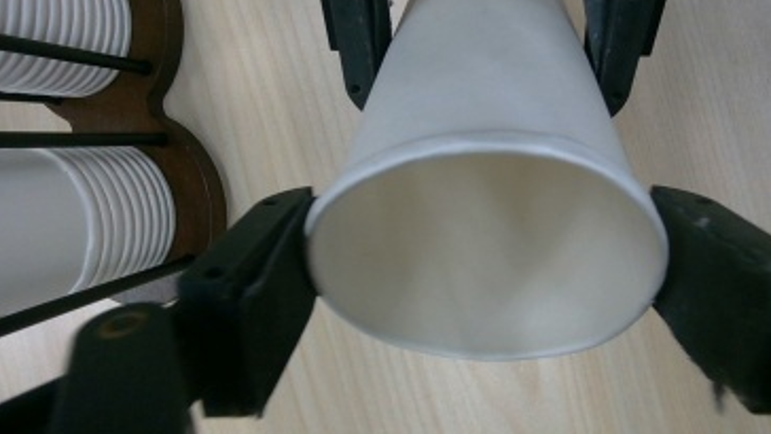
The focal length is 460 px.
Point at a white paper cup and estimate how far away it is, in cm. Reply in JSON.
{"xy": [445, 280], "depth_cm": 9.7}
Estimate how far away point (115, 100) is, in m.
0.240
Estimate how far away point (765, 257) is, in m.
0.062
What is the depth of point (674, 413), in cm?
19.4
